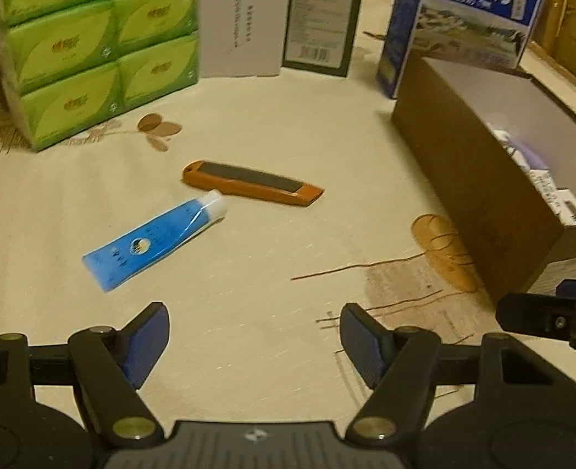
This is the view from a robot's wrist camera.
closer: the point at (387,147) or the point at (124,394) = point at (124,394)
closer: the point at (237,10) or the point at (126,289) = point at (126,289)
estimated 3D distance, the point at (237,10) to the point at (124,394) (mm) = 577
depth at the point at (225,304) (mm) = 330
depth to the point at (99,253) (mm) = 339
the point at (178,229) depth (from camera) (mm) = 361
distance the point at (387,147) to the point at (126,289) (mm) = 373
